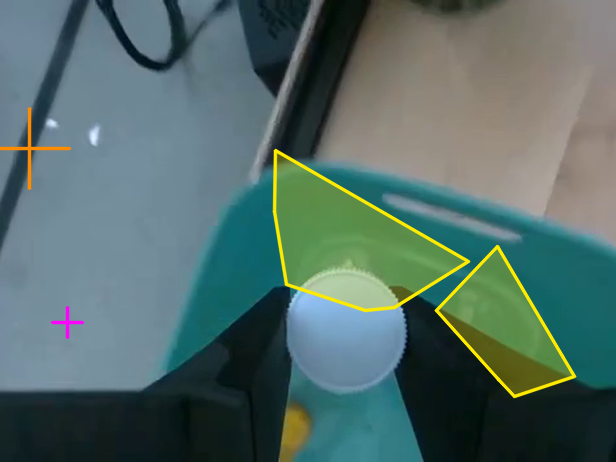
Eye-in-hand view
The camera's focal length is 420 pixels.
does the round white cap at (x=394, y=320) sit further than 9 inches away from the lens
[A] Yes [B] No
[B]
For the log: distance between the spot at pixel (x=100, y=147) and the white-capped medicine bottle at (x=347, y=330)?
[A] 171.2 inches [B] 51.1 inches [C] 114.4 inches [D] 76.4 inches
[B]
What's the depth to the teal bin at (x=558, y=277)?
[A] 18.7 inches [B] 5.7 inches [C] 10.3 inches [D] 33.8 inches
[B]
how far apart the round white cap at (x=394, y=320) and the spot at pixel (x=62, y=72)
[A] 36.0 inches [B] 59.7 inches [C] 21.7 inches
[B]
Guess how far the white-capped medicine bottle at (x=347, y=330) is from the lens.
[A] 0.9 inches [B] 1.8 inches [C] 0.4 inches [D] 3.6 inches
[D]
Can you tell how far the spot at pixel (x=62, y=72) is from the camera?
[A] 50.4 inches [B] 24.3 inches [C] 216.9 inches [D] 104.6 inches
[A]
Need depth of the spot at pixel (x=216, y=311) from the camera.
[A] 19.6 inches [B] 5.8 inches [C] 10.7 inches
[B]
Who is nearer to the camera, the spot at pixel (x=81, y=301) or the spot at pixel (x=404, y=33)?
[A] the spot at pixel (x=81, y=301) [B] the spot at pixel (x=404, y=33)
[B]
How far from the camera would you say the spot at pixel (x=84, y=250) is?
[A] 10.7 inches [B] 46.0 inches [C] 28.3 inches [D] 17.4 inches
[B]
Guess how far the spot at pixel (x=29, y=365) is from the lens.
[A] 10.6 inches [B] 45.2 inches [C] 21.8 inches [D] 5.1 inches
[B]
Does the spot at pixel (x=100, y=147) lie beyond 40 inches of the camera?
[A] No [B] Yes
[B]
